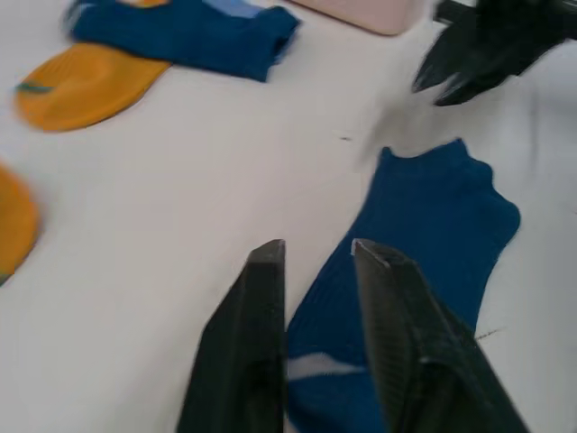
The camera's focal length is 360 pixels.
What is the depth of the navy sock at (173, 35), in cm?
29.2
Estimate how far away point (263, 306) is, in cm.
6.8
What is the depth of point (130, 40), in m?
0.289
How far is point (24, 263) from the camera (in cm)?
16.7
